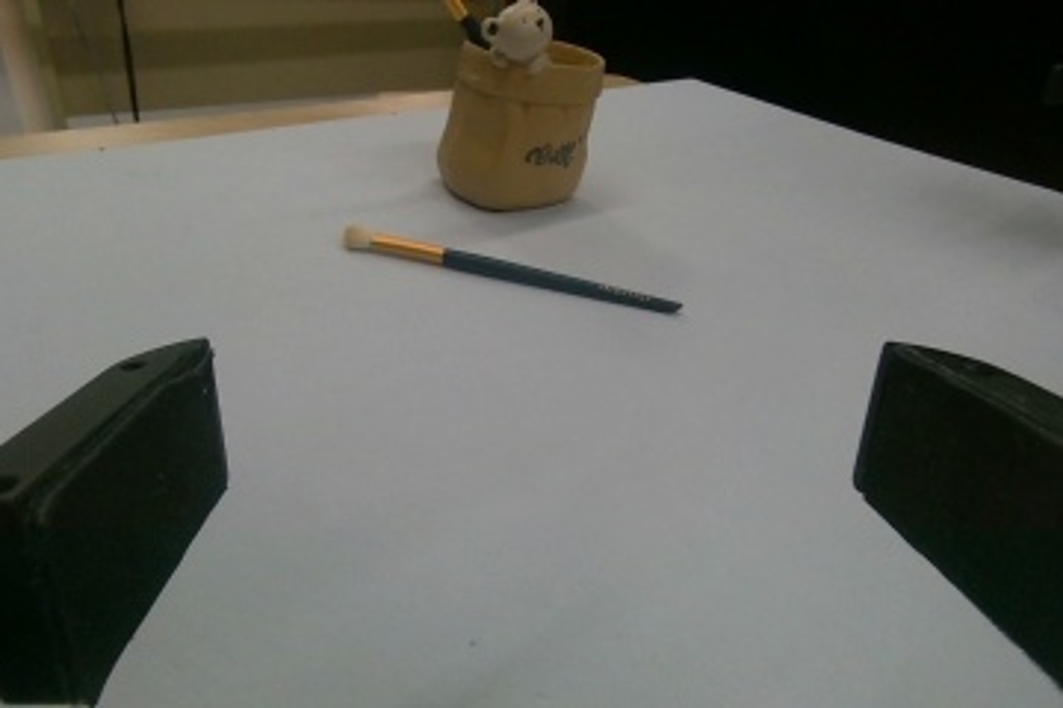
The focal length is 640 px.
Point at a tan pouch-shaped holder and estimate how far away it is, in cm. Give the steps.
Pixel: (518, 125)
Endpoints: (450, 109), (585, 139)
Size in the image = sqrt((585 - 450)**2 + (139 - 109)**2) = 138 px
Real size ~ 7.5 cm
Depth = focal length * real size / size in the image = 640 * 7.5 / 138 = 34.8 cm
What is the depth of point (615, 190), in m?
0.401
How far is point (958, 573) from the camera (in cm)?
7.8
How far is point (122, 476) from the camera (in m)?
0.068
